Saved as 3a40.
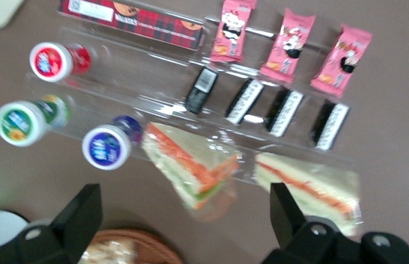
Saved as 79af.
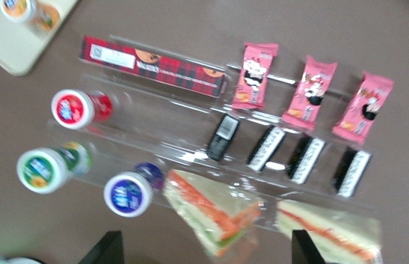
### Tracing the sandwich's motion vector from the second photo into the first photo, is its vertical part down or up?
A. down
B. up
B. up

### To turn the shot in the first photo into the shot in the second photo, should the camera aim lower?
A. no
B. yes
A. no

